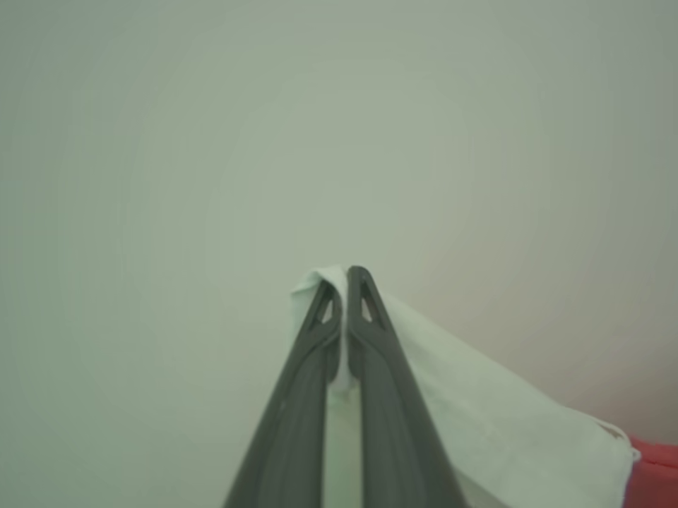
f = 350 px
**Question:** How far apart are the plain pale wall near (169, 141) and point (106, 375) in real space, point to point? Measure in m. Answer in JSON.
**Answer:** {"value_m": 0.192}

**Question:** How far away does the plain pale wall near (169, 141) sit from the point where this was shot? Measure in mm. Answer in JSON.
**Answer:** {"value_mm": 289}

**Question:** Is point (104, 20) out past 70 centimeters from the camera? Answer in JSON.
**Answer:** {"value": false}

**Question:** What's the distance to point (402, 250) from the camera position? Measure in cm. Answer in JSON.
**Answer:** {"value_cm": 33.0}

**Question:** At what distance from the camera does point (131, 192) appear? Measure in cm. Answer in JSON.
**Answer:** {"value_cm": 28.4}

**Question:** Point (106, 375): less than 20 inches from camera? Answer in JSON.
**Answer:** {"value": true}

